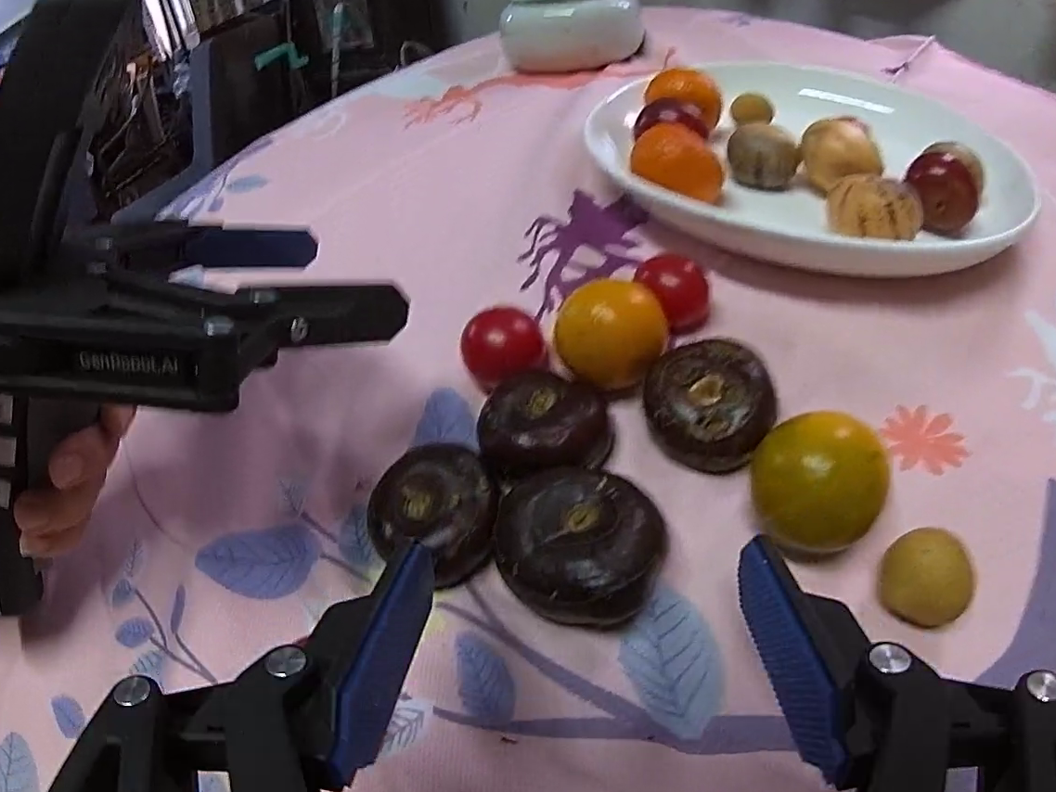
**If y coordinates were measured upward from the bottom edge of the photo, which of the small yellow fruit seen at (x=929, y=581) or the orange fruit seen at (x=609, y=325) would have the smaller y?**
The small yellow fruit

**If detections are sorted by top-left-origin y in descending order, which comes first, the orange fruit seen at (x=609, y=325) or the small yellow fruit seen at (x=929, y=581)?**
The small yellow fruit

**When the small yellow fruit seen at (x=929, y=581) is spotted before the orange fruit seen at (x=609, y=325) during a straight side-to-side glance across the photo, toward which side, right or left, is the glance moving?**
Left

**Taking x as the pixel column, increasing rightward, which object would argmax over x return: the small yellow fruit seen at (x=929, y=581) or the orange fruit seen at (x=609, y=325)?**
The small yellow fruit

